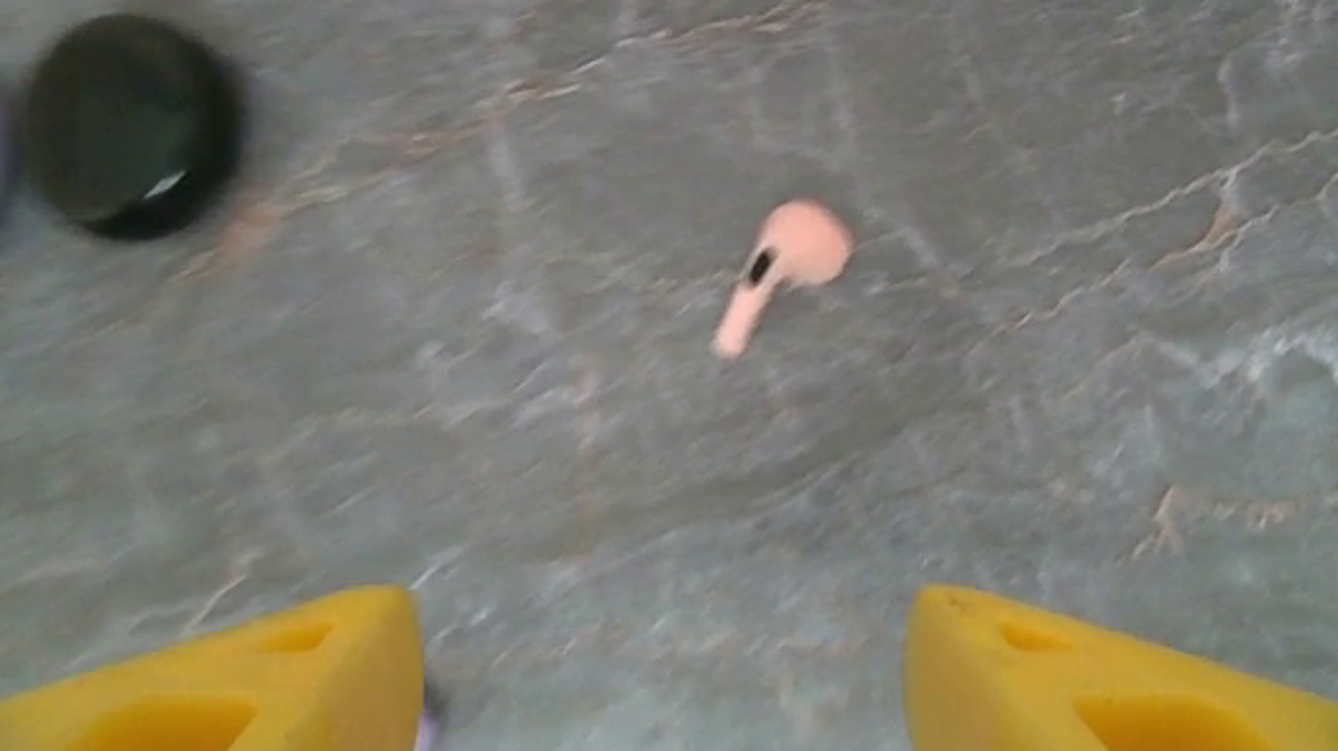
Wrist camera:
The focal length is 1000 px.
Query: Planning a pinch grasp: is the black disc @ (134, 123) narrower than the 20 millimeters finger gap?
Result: No.
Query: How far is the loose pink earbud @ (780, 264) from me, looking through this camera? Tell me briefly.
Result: It's about 180 millimeters away.
